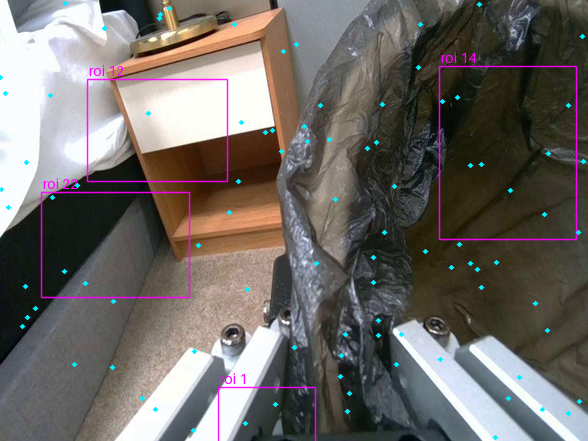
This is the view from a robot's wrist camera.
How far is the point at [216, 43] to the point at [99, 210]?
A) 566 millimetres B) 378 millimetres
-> B) 378 millimetres
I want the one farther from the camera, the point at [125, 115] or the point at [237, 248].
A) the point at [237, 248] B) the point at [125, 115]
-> A) the point at [237, 248]
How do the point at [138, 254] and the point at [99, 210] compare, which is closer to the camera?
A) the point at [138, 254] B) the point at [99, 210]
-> B) the point at [99, 210]
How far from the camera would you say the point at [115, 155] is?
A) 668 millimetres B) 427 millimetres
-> A) 668 millimetres
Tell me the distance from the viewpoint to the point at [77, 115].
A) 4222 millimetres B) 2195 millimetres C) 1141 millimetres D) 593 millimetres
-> D) 593 millimetres
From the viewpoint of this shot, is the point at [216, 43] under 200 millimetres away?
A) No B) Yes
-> A) No
